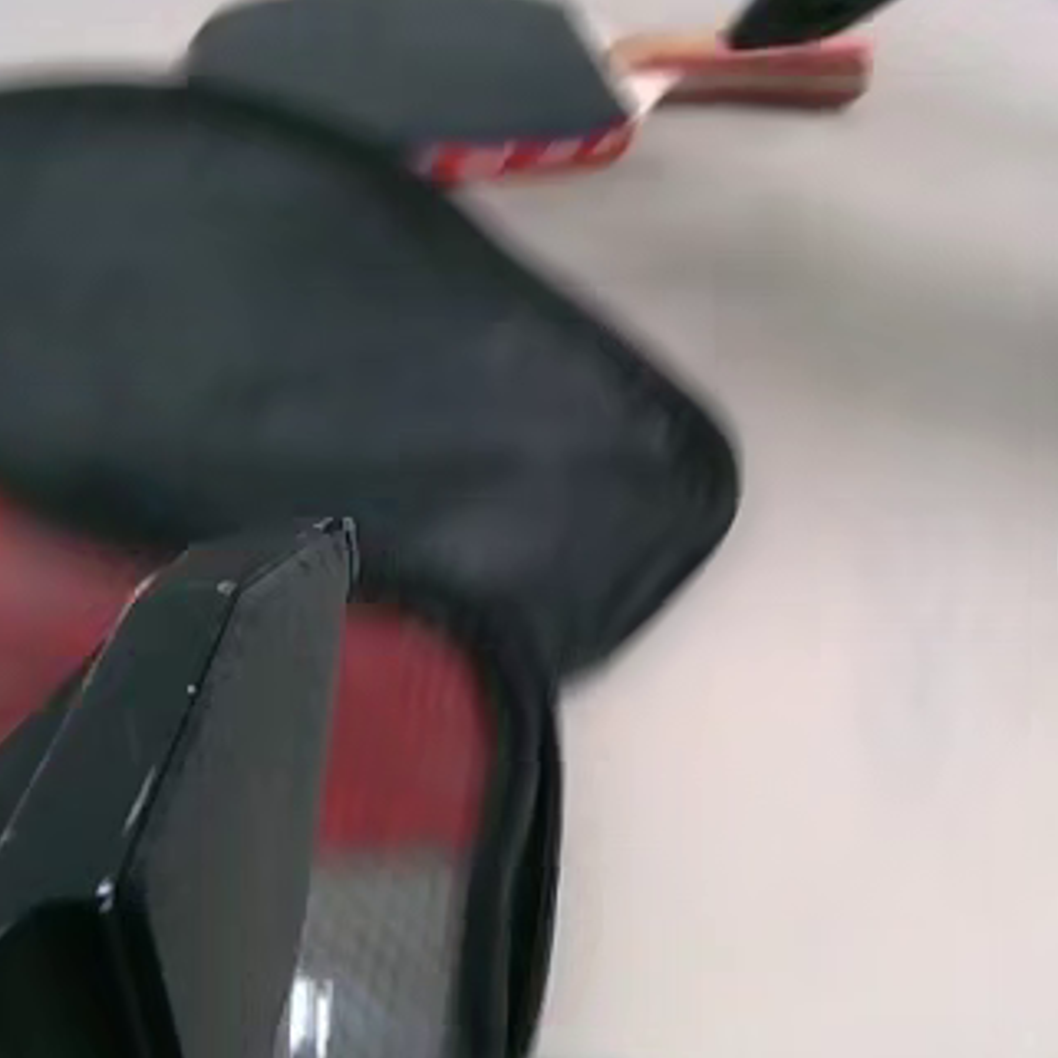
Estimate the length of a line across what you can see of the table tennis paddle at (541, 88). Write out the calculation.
Actual size ≈ 24.7 cm
Endpoints: (188, 73), (850, 102)
Size in pixels = √((850 - 188)² + (102 - 73)²) = 663 px
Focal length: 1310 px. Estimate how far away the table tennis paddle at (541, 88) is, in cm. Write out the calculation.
Distance from the camera = focal length × actual size / size in pixels = 1310 × 24.7 / 663 = 48.8 cm
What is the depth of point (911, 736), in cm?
26.1
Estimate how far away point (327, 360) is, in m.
0.33
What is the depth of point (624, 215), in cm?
41.8
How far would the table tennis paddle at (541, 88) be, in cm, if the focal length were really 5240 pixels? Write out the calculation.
Distance from the camera = focal length × actual size / size in pixels = 5240 × 24.7 / 663 = 195.2 cm
